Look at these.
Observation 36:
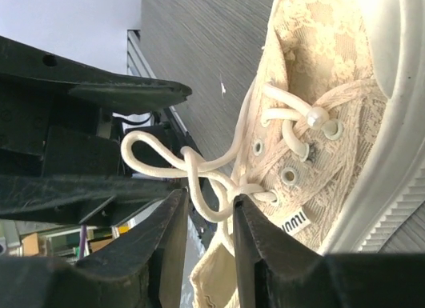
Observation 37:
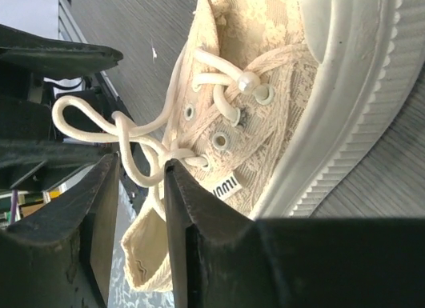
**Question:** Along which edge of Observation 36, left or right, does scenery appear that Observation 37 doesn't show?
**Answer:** left

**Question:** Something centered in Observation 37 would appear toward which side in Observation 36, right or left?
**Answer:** right

